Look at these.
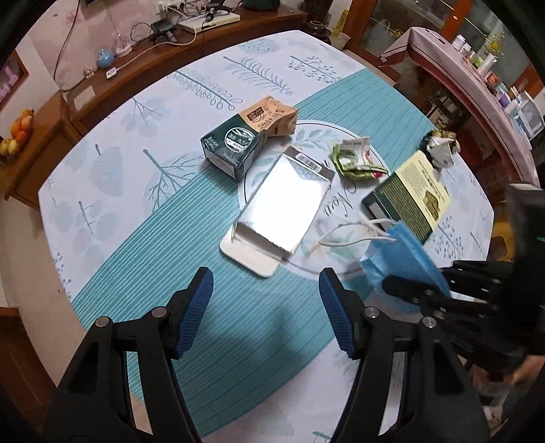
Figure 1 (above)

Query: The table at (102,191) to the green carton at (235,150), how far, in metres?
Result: 0.189m.
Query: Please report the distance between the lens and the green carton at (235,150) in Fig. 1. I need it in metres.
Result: 0.203m.
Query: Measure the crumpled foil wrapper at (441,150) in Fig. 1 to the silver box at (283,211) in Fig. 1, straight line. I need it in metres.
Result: 0.275m.
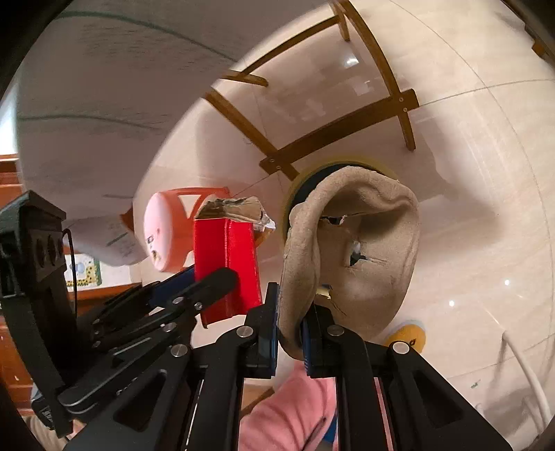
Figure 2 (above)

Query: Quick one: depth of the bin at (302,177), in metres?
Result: 0.406m.
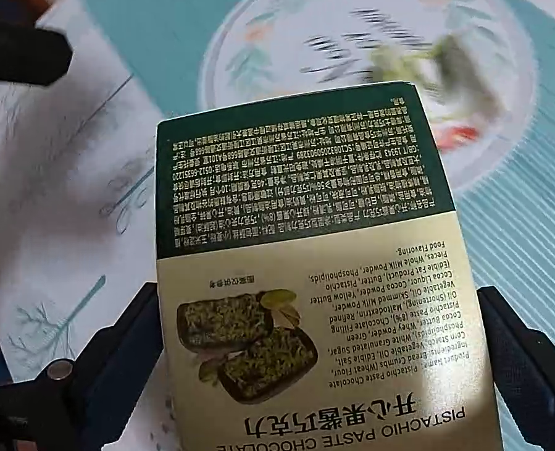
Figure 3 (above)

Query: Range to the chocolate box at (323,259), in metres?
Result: 0.098m.
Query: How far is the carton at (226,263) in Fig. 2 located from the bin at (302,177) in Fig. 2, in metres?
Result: 0.293m.
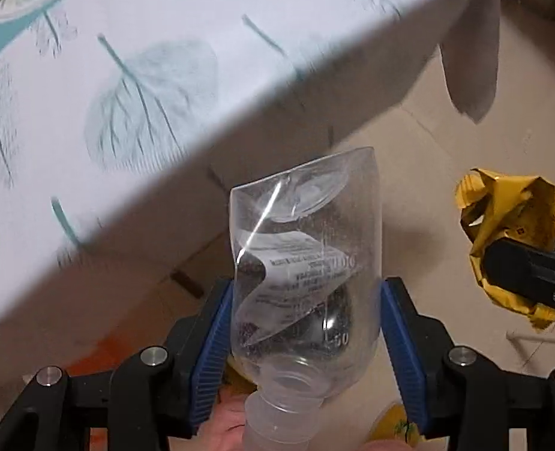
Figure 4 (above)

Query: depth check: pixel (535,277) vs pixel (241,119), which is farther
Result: Pixel (241,119).
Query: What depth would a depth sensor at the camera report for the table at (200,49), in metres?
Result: 0.216m.
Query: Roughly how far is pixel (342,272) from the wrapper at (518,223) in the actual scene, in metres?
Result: 0.070m.
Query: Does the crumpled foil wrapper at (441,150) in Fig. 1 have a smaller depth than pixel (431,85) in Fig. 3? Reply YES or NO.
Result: NO.
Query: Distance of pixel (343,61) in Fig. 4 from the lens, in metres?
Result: 0.212m.
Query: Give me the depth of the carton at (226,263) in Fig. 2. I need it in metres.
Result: 0.157m.
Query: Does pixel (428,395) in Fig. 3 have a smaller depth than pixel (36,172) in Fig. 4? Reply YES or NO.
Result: YES.
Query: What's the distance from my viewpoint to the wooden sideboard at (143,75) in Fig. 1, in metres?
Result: 0.820m.
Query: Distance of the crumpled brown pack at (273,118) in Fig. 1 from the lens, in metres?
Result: 0.220m.
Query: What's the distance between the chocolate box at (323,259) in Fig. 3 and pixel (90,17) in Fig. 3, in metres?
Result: 0.346m.
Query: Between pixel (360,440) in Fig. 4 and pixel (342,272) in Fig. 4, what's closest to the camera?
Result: Pixel (342,272) in Fig. 4.
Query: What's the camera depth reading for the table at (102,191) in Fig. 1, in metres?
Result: 0.215m.
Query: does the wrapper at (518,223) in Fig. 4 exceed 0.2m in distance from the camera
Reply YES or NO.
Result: NO.
